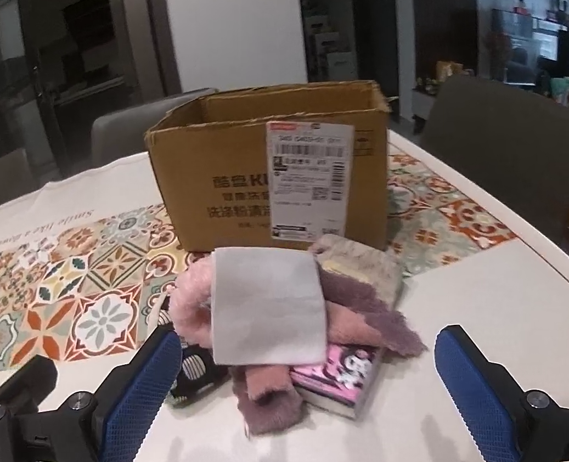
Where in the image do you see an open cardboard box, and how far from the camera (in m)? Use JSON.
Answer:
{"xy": [274, 173], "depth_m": 0.303}

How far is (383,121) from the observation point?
25.9 centimetres

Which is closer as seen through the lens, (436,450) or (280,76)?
(436,450)

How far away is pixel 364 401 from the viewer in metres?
0.213

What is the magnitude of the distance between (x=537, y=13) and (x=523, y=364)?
3.659 m

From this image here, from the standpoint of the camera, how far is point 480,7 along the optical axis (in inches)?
79.75

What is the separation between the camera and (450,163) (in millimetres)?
551

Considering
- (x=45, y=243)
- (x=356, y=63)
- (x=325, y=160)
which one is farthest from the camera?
(x=356, y=63)

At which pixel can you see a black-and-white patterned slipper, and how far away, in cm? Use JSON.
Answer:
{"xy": [192, 371], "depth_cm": 21.8}

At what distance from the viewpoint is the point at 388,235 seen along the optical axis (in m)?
0.363

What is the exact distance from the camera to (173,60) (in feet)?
4.335

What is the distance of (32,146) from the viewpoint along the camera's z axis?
1.551 m

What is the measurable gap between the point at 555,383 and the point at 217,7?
1.595 metres

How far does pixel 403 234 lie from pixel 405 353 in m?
0.167

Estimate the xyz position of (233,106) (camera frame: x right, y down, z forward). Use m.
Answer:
(-0.067, -0.160, 0.412)

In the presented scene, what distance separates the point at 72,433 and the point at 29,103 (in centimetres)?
283.3

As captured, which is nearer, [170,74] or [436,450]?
[436,450]

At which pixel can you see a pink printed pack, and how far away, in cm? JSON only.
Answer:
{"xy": [341, 376], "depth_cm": 20.4}

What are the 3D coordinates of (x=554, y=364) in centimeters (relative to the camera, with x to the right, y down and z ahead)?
(21.6, 10.8, 19.3)

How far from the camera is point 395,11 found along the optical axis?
229.2 cm
